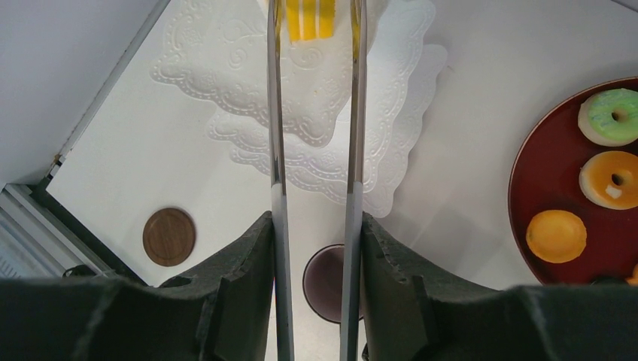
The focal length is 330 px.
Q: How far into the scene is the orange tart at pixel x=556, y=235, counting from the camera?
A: 379 millimetres
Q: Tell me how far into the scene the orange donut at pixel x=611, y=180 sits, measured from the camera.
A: 369 millimetres
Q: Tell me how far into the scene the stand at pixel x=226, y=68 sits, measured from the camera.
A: 230 millimetres
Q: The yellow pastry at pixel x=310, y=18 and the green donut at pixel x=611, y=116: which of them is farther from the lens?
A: the green donut
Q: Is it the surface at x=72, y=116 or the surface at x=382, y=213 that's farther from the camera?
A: the surface at x=72, y=116
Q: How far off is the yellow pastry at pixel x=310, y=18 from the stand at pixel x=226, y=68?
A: 69 millimetres
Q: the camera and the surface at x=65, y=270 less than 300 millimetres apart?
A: no
